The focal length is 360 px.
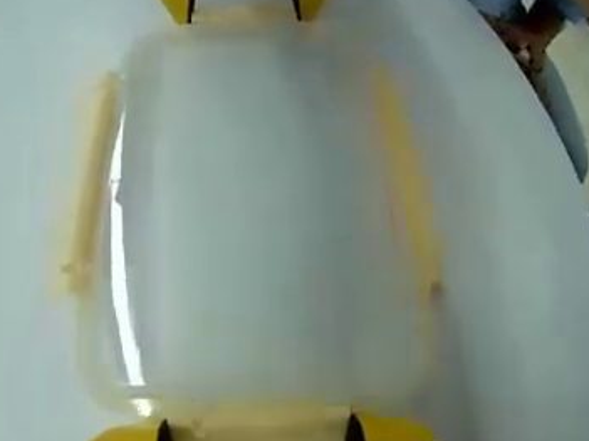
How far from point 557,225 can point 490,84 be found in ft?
0.342

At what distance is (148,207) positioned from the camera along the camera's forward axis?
0.154 m

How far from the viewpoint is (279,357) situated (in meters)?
0.139

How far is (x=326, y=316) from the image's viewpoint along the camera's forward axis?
0.147 metres

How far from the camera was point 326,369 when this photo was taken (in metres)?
0.140

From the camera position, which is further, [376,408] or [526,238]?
[526,238]

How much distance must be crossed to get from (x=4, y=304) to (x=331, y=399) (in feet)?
0.544

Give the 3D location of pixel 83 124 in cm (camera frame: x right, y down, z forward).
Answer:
(-11.4, -5.6, 16.6)

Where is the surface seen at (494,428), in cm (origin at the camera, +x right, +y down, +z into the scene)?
(10.6, 10.1, 13.7)

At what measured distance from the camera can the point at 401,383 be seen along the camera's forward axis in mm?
141

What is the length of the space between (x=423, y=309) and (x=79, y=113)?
208mm

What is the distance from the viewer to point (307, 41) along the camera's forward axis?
7.84 inches

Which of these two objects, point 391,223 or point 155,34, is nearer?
point 391,223

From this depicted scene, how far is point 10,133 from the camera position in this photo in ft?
0.528

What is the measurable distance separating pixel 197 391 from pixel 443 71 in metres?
0.232

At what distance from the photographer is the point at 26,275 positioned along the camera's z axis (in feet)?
0.447

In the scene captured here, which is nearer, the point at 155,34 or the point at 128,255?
the point at 128,255
